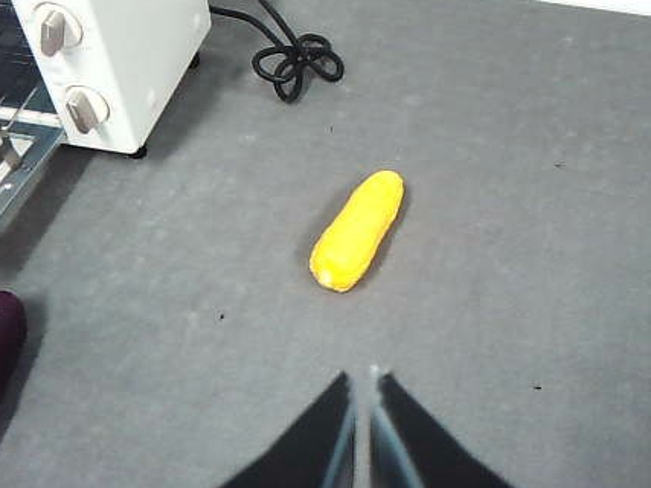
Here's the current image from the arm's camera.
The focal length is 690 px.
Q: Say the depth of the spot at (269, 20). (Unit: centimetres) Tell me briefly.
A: The depth is 79.6 cm.
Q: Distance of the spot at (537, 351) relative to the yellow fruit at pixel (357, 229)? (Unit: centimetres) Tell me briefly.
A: ~16.9 cm
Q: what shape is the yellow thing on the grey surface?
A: It's elongated with rounded ends, a bit like a corn cob.
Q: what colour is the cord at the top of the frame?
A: black
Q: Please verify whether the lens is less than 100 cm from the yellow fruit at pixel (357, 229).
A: yes
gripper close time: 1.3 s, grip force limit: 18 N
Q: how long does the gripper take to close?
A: The gripper takes 1.3 s to close.
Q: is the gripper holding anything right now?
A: No, nothing is between the gripper's fingers.
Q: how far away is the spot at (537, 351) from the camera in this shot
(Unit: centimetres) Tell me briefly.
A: The spot at (537, 351) sits about 51.7 cm away.
